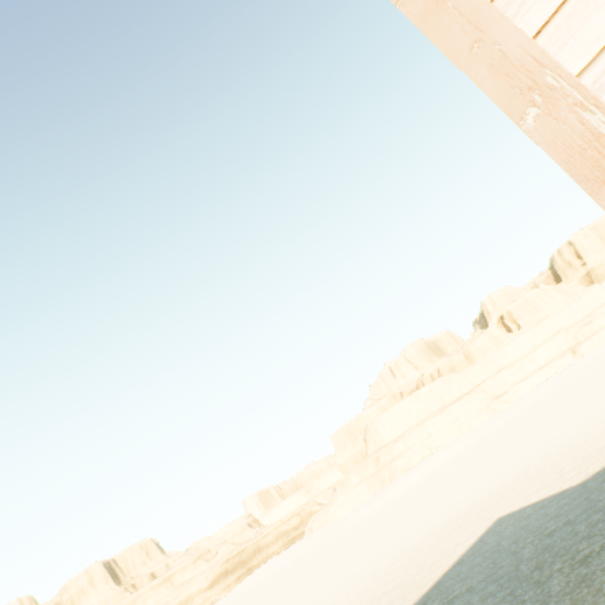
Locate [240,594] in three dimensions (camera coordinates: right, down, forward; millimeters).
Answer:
(-8649, 39102, 77850)

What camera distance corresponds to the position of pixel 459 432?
8327 centimetres

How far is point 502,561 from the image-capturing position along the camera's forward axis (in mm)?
18229

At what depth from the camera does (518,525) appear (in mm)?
20903

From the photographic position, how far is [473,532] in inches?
969

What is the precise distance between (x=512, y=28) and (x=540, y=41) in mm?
82

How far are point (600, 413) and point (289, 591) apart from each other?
97.2ft

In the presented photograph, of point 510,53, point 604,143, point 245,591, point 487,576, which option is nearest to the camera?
point 604,143

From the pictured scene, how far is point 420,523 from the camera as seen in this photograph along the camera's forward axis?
36025 millimetres

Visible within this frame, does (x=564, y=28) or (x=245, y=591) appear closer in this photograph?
(x=564, y=28)

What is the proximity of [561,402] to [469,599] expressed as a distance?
121 ft

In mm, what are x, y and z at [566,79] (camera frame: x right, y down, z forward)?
(676, -579, 1292)

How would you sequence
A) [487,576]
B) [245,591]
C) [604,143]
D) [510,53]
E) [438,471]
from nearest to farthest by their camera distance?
[604,143]
[510,53]
[487,576]
[438,471]
[245,591]

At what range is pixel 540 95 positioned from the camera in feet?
4.42

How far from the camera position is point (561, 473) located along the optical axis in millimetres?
24259

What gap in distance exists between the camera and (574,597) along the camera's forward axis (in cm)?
1267

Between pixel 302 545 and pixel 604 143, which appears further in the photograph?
pixel 302 545

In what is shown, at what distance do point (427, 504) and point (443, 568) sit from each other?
21.6 m

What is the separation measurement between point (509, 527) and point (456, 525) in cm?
711

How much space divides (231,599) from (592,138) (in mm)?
87623

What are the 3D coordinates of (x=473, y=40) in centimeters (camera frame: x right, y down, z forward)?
(49, -76, 143)

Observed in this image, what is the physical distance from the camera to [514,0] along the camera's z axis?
1.35 metres
